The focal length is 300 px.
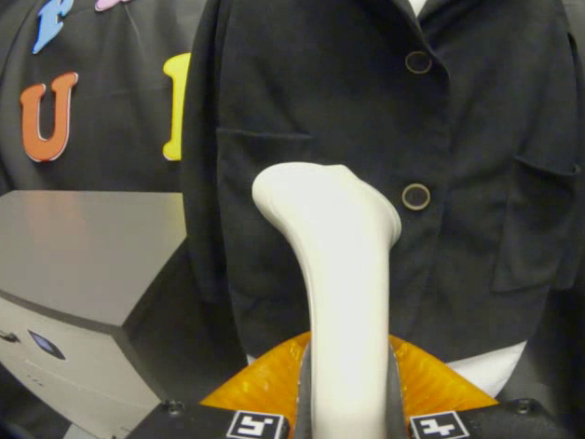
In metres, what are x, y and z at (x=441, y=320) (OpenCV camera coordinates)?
(0.134, 0.110, 0.242)

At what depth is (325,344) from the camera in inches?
4.41

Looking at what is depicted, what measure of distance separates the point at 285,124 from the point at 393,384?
0.20m

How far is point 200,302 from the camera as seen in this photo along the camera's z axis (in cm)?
31.0

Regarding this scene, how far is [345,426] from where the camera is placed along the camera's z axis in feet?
0.28

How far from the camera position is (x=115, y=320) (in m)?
0.18

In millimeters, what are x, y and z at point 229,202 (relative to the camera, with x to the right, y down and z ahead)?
(-52, -15, 242)

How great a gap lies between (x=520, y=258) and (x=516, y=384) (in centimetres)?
59.2

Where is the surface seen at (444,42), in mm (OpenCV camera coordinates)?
(113, -168, 179)

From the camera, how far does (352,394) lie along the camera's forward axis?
94 mm

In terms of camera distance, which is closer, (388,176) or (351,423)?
(351,423)

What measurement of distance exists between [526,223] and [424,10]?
234mm

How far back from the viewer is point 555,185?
0.19m

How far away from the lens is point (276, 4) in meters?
0.19

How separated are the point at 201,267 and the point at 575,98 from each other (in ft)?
1.40

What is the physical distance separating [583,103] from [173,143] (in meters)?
0.78

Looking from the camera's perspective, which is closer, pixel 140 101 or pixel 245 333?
pixel 245 333

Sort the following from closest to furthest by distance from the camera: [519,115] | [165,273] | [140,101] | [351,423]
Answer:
[351,423], [519,115], [165,273], [140,101]

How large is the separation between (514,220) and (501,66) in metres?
0.16

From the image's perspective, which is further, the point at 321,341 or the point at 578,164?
the point at 578,164

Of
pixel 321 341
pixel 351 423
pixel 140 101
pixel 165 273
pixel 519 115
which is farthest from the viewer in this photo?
pixel 140 101

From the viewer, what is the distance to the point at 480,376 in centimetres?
25.8

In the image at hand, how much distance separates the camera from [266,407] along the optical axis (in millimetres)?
82
